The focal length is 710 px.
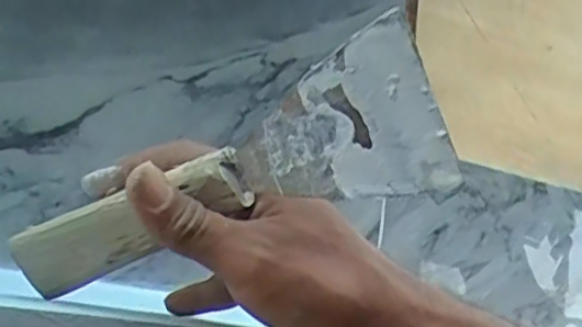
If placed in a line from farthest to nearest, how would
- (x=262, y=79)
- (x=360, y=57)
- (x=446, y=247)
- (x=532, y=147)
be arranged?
(x=532, y=147)
(x=446, y=247)
(x=262, y=79)
(x=360, y=57)

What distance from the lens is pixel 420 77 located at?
0.886 feet

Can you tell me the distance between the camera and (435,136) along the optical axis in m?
0.268

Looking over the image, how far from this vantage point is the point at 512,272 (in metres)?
0.747

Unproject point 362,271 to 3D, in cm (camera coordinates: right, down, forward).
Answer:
(2.9, 4.4, 29.0)

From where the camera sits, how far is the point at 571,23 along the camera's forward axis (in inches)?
37.92

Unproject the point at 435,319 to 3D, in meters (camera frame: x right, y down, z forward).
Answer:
(0.060, 0.065, 0.295)

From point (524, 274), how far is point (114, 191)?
55.4cm

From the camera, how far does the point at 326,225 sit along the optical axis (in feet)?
0.974

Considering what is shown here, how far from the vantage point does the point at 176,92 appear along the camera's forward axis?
60.2 cm

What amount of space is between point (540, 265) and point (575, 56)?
0.345 metres

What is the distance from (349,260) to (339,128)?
54 millimetres

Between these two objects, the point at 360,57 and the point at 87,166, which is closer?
the point at 360,57

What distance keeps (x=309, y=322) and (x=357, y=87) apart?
96mm

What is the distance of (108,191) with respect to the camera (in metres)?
0.320

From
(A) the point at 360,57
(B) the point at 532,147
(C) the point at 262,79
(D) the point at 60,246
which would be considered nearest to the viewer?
(A) the point at 360,57

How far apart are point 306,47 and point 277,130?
374 mm

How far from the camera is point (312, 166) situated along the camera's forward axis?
289 mm

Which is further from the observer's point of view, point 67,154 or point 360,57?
point 67,154

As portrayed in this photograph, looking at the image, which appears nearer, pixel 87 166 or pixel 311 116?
pixel 311 116

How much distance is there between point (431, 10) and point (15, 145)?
20.31 inches

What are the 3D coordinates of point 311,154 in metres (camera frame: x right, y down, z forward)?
(0.008, -0.004, 0.289)

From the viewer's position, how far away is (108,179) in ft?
1.050
